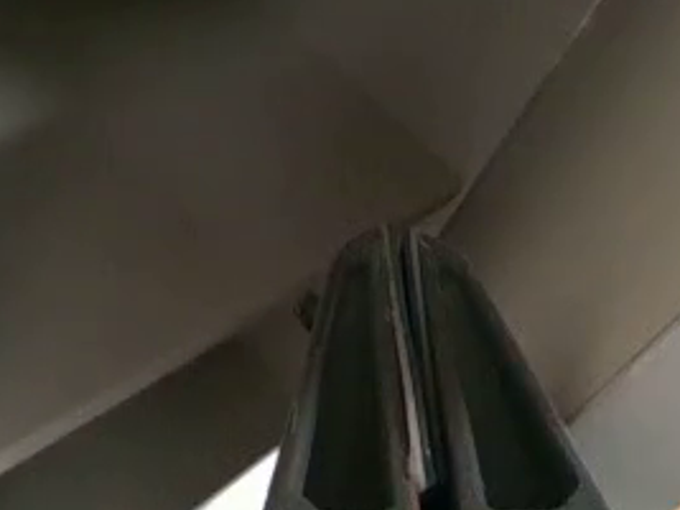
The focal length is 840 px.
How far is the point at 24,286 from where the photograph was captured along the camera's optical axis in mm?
336

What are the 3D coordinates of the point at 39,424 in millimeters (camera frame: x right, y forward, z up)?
(-109, 297, -62)

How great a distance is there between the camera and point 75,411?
1.010 feet

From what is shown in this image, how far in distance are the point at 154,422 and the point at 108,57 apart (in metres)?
0.271

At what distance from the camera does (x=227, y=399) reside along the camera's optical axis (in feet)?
2.108

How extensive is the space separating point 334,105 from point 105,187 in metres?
0.174

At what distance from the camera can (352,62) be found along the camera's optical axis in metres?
0.541

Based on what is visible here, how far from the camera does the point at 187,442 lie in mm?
603

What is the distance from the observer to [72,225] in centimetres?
37.0

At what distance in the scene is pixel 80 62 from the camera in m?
0.455

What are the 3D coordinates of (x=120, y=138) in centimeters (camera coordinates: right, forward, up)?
(-11.1, 42.3, 5.8)

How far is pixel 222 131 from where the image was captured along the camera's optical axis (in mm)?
459

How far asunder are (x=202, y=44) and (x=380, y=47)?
0.109m

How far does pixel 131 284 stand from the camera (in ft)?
1.177

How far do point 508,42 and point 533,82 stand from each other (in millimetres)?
27

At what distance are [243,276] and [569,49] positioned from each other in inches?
8.53

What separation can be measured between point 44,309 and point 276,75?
24.2 centimetres

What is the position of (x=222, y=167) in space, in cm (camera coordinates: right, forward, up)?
(-6.1, 43.6, 4.5)
